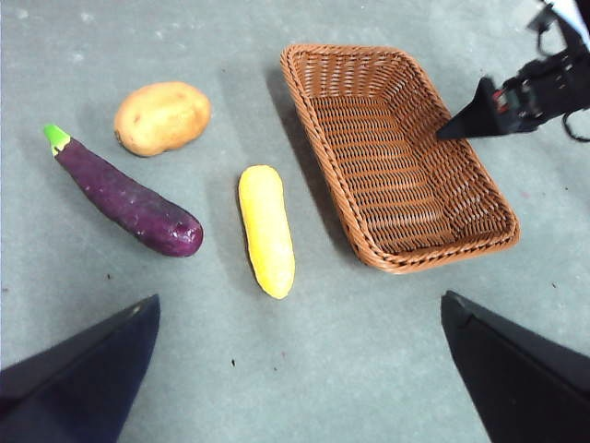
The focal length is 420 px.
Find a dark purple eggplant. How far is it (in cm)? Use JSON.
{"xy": [124, 196], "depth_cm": 35.1}
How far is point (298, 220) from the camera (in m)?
0.44
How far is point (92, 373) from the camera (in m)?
0.10
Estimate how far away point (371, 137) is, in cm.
52.7
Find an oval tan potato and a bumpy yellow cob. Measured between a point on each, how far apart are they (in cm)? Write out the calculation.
Oval tan potato: at (161, 117), depth ≈ 38.7 cm
Bumpy yellow cob: at (266, 230), depth ≈ 37.4 cm
Offset across the image ≈ 14.2 cm
Depth offset = 38.7 − 37.4 = 1.3 cm
Total distance = √(offset across the image² + depth offset²) = √(14.2² + 1.3²) = 14.3 cm
